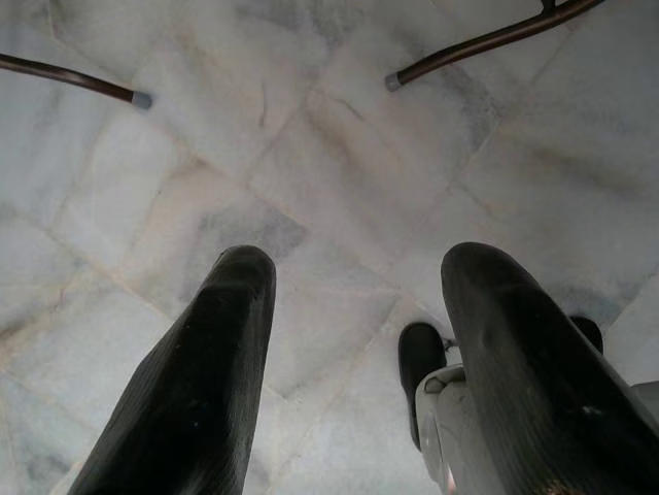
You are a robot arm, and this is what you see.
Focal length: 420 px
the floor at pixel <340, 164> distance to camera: 68 centimetres
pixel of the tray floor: not visible
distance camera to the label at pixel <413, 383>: label not found
